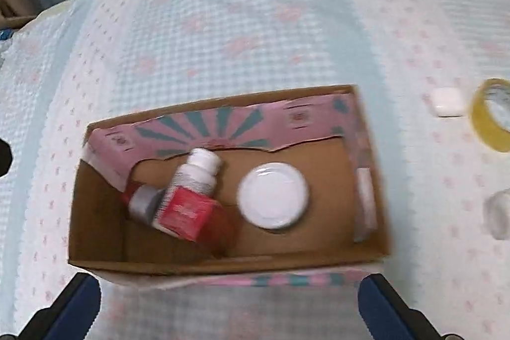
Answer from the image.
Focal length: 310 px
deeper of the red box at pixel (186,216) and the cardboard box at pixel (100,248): the cardboard box
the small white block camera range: 31.1 centimetres
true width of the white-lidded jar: 7.4 centimetres
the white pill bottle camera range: 35.2 centimetres
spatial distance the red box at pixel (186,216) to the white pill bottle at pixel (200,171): 9.2 centimetres
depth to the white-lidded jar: 30.3 centimetres
